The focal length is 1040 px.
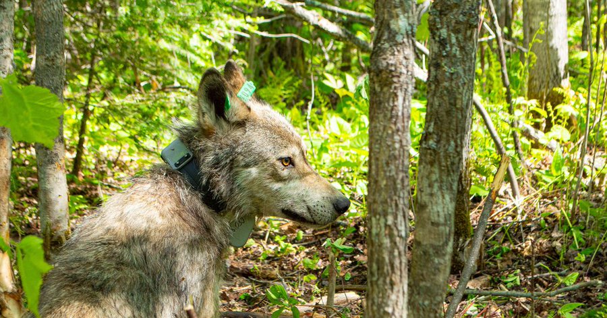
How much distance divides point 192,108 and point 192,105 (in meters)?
0.03

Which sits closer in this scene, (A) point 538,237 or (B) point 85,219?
(B) point 85,219

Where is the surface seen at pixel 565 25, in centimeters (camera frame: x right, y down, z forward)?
(310, -157, 1235)

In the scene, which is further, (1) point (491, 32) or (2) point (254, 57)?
(2) point (254, 57)

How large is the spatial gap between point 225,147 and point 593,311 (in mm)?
3067

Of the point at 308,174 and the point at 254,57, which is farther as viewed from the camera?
the point at 254,57

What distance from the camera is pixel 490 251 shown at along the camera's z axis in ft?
32.7

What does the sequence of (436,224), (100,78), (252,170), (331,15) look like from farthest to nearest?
(331,15) → (100,78) → (252,170) → (436,224)

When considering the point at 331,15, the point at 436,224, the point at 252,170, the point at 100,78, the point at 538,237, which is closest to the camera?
the point at 436,224

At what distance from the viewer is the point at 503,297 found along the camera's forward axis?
27.4ft

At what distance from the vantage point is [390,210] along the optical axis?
4.17 metres

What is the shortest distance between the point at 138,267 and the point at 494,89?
8028 millimetres

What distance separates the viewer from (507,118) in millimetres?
10930

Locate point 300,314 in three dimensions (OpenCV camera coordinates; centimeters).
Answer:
(-3, 131, 874)

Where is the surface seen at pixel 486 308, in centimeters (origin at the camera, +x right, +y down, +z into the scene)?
(128, 104, 730)

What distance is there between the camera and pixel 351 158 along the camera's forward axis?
13.6m

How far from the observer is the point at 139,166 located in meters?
14.8

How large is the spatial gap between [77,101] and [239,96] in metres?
3.97

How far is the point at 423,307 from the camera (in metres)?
4.66

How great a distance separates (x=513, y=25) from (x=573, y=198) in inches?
491

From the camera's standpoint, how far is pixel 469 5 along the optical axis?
462 cm

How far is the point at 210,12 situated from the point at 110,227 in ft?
20.6

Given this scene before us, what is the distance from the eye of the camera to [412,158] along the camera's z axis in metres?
9.94
